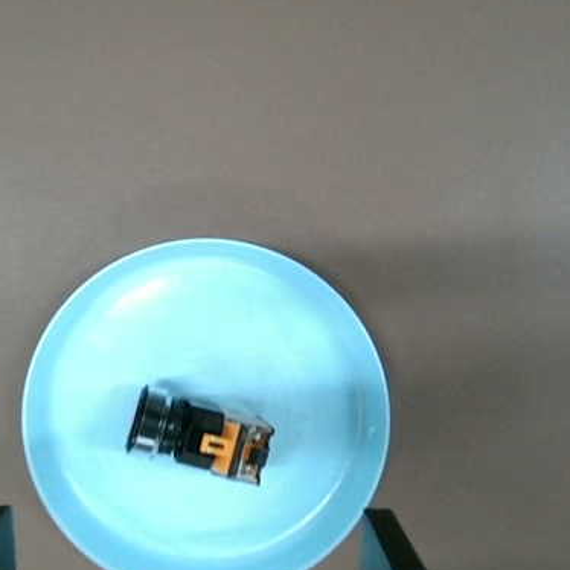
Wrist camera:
Nearest to the fingers out of the switch seen at x=206, y=436 and the plate seen at x=191, y=328?
A. the switch
B. the plate
=> A.
